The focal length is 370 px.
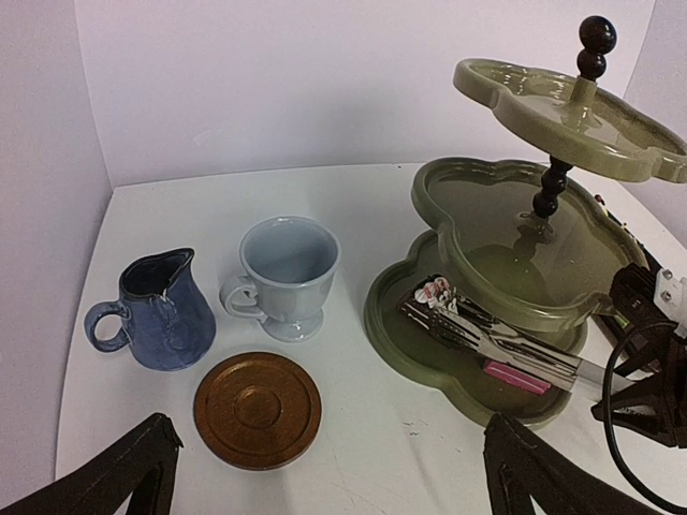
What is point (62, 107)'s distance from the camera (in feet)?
1.10

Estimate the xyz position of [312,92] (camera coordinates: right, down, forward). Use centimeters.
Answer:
(-3.1, -24.4, 52.9)

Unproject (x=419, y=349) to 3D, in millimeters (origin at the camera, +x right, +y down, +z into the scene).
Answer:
(85, 97, 346)

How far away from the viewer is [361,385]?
0.32 meters

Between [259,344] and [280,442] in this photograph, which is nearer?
[280,442]

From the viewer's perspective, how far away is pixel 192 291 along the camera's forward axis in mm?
313

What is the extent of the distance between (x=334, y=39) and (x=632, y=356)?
53.1 cm

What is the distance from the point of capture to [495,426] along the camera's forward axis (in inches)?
3.51

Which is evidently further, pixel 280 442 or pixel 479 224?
pixel 479 224

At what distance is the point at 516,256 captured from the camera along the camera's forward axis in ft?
0.89

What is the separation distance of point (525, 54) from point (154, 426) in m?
0.75

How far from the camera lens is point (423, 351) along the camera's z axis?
1.128ft

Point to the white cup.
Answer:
(288, 274)

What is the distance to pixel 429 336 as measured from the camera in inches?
14.10

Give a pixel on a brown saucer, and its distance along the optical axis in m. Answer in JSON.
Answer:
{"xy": [258, 409], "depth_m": 0.288}

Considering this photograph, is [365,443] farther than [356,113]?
No

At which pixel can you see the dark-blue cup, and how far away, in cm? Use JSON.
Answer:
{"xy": [161, 311], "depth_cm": 27.9}

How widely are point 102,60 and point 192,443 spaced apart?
49.5cm

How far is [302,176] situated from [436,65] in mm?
294

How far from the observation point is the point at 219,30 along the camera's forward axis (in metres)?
0.43
